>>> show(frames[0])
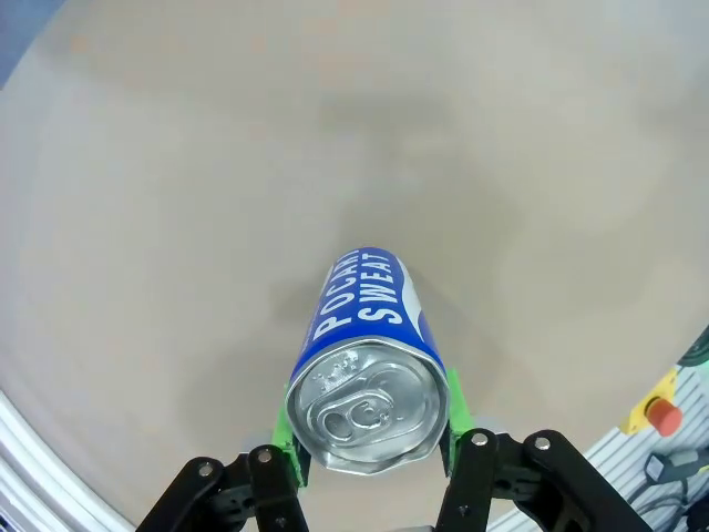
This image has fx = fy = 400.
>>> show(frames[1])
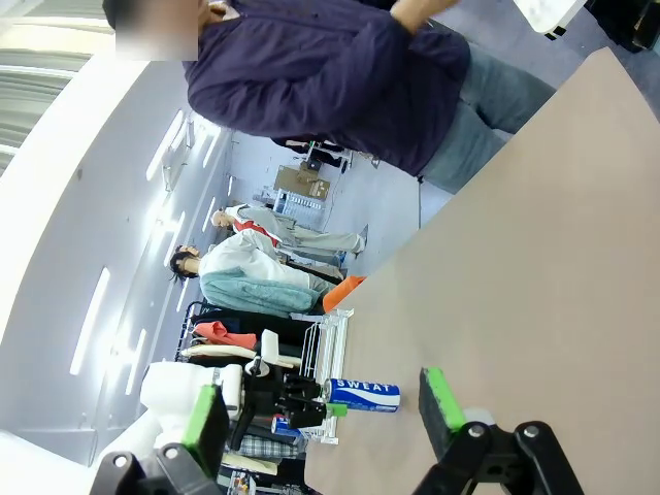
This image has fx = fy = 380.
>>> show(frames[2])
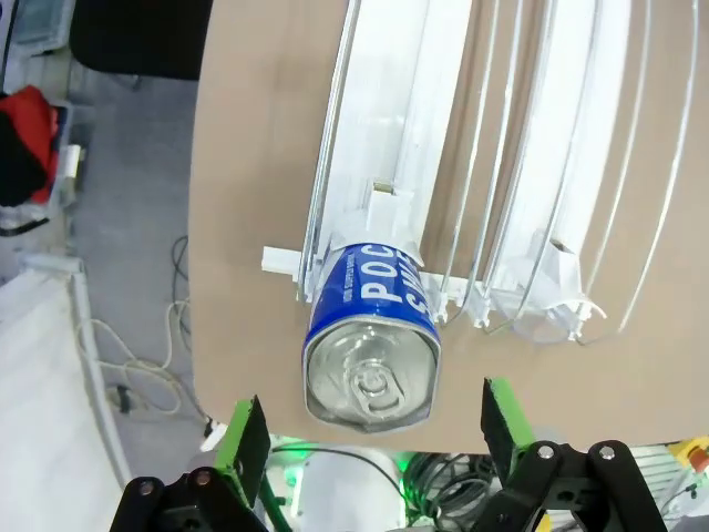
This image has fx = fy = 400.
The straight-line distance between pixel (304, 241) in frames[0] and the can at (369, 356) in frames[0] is 15.4 cm.
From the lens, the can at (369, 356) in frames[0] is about 11.6 cm away.
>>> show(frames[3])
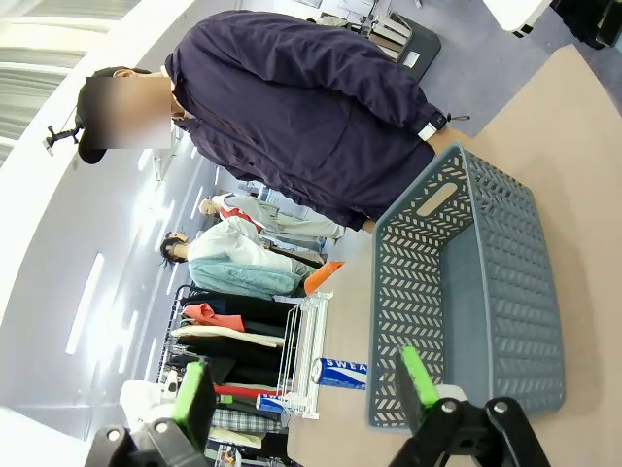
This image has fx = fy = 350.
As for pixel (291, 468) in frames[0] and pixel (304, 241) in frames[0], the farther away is pixel (304, 241) in frames[0].
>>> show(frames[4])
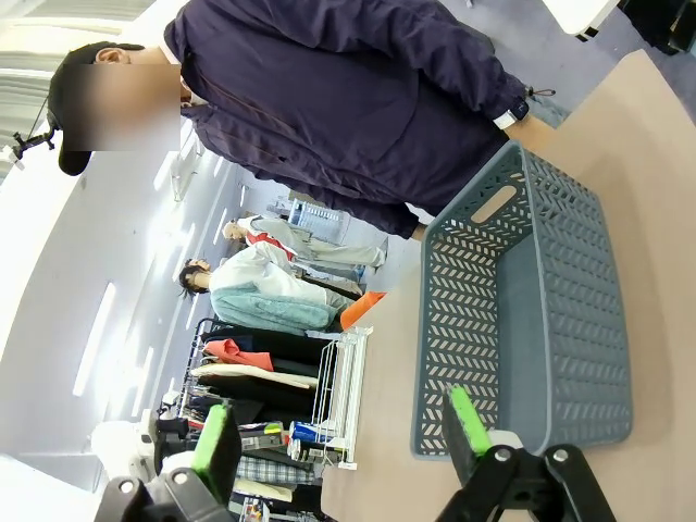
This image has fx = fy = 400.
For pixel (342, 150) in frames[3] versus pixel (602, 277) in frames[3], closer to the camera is pixel (602, 277) in frames[3].
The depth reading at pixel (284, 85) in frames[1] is 62.4 cm.
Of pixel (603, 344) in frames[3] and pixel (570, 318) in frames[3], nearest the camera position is pixel (603, 344) in frames[3].
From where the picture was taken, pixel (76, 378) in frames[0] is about 27.9 cm away.
